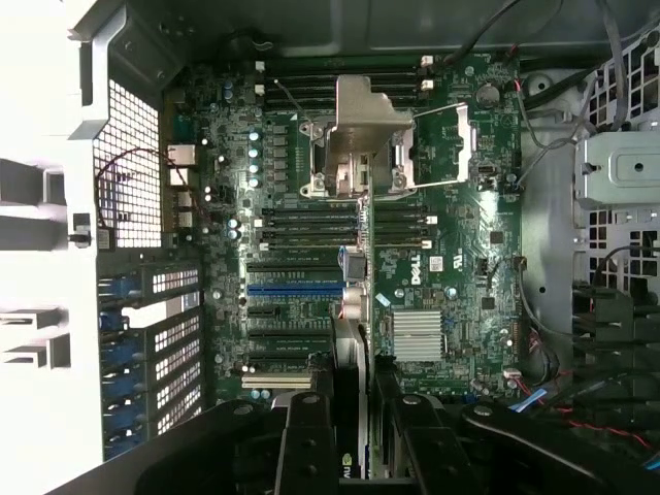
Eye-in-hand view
For this image, determine the depth of the surface at <183, 332>. Answer in centimeters. Round it. Just the number. -> 32
What is the depth value of the surface at <71, 418> (centimeters)? Round it. Just the number. -> 40
Work out how far the surface at <588, 45> is from the camera's viewpoint. Answer in centimeters. Round it. Just the number. -> 35
Who is nearer to the camera, the surface at <256, 159> or the surface at <229, 21>? -> surface at <229, 21>
Can you measure the surface at <44, 338> to the surface at <229, 21> (centimeters)? Round it. Just the number. -> 34
please estimate depth for the surface at <44, 338>
Answer in centimeters. Round it. Just the number. -> 39
From this vantage point, how far off is the surface at <198, 221> (centimeters)? Round it. Just the number. -> 37
Estimate the true distance between the surface at <71, 418> and the surface at <183, 332>. Answer in centimeters. Round it. Just the number. -> 19
